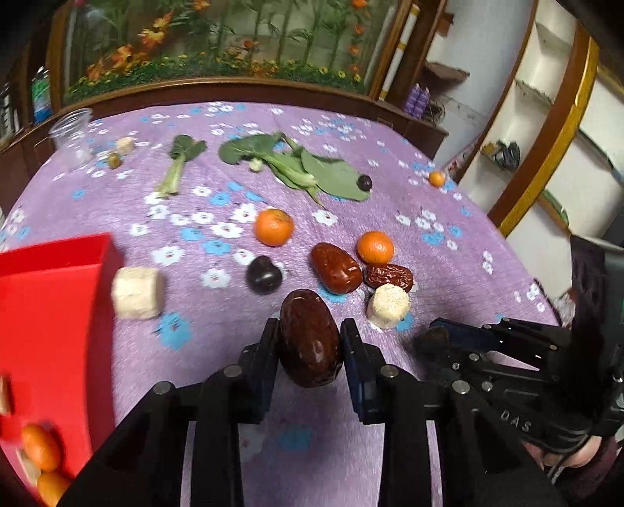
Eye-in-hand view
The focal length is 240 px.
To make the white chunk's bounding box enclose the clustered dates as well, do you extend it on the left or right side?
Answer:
right
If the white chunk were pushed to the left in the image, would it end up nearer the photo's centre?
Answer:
no
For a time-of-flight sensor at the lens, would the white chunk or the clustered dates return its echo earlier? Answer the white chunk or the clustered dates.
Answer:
the white chunk
